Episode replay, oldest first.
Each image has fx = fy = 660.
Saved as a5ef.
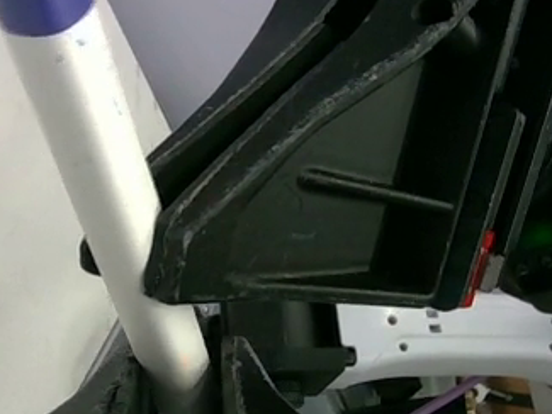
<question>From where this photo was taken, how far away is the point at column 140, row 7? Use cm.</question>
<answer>~65.3 centimeters.</answer>
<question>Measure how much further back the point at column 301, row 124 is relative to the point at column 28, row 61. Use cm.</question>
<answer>~3.5 centimeters.</answer>
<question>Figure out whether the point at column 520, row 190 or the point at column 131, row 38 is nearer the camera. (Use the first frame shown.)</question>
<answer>The point at column 520, row 190.</answer>
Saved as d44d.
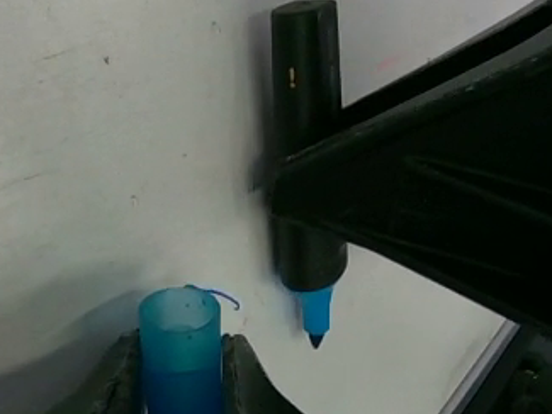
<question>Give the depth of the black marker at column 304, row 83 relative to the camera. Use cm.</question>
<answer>~16.1 centimeters.</answer>
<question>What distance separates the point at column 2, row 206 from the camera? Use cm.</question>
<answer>~12.0 centimeters.</answer>
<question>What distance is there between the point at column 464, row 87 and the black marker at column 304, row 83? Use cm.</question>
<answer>~4.2 centimeters.</answer>
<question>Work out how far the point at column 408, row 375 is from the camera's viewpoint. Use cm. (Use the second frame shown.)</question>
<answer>~27.9 centimeters.</answer>
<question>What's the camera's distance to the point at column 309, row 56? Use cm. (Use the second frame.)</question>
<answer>~15.9 centimeters.</answer>
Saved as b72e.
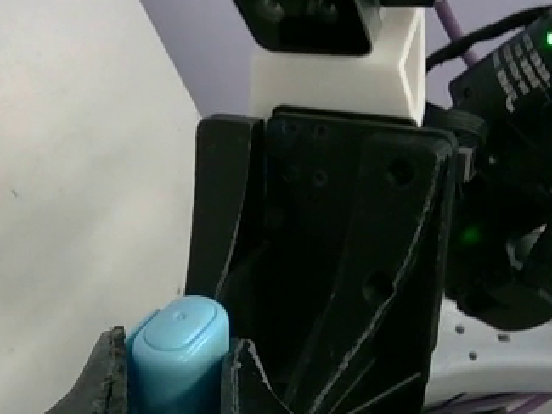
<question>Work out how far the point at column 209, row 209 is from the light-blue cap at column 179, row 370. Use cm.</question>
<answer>~9.0 centimeters.</answer>
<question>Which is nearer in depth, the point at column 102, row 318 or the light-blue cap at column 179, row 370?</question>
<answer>The light-blue cap at column 179, row 370.</answer>
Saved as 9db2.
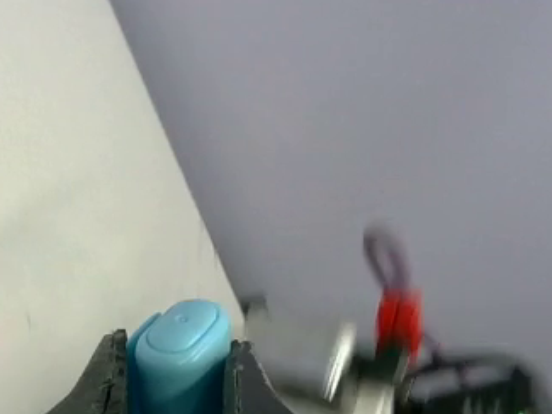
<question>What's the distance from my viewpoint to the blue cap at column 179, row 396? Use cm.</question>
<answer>~12.7 centimeters.</answer>
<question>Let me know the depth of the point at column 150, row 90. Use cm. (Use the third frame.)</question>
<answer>~58.7 centimeters.</answer>
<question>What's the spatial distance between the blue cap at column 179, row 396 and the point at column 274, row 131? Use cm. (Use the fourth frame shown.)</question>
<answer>~58.6 centimeters.</answer>
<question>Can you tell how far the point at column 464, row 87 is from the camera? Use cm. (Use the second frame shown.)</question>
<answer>~13.3 centimeters.</answer>
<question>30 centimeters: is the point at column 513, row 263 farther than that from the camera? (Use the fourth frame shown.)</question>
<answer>Yep.</answer>
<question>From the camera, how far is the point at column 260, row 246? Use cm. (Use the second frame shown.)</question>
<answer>~18.6 centimeters.</answer>
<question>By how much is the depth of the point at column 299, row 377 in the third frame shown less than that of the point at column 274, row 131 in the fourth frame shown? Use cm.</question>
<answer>52.3 centimeters.</answer>
